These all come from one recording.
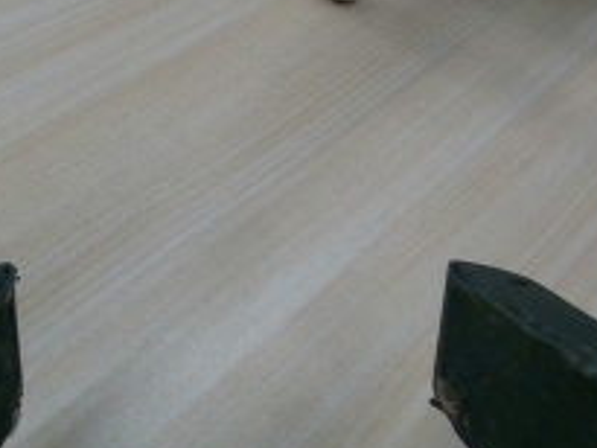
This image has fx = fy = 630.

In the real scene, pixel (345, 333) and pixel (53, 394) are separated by 6.2 cm, point to point.
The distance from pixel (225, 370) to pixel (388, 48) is 12.5 cm.
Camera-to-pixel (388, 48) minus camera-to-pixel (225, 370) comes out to 8.2 cm.
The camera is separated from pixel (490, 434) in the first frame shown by 8.8 cm.
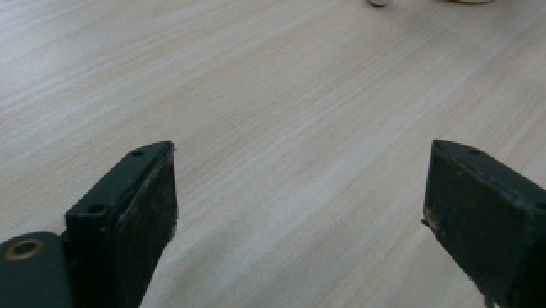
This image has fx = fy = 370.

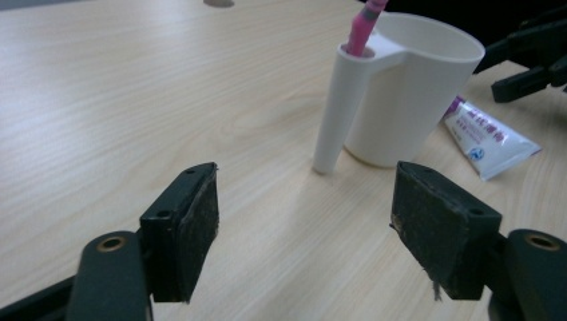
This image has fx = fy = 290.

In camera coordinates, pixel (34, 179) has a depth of 18.8 cm.
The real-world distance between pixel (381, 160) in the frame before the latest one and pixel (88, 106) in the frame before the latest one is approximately 12.4 cm.
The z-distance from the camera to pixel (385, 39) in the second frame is 19.3 cm.
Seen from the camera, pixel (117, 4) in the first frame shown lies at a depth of 19.6 cm.
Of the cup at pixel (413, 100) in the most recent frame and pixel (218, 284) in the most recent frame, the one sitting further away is the cup at pixel (413, 100) in the most recent frame.
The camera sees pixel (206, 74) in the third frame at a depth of 31.0 cm.
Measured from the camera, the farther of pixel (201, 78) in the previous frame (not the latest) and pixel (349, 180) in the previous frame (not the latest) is pixel (201, 78) in the previous frame (not the latest).
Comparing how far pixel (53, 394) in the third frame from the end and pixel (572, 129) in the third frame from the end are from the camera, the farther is pixel (572, 129) in the third frame from the end.
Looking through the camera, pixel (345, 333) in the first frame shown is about 13.9 cm away.
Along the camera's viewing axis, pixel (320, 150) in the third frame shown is 21.4 cm out.
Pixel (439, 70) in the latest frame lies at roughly 17.0 cm from the camera.
